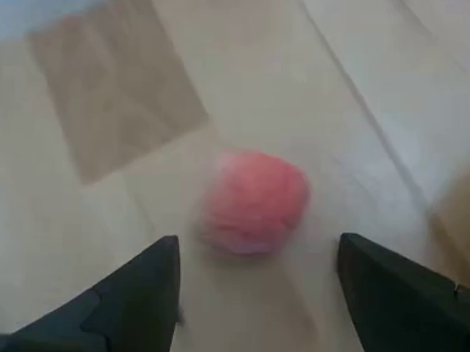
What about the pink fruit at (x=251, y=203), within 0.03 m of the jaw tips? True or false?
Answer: true
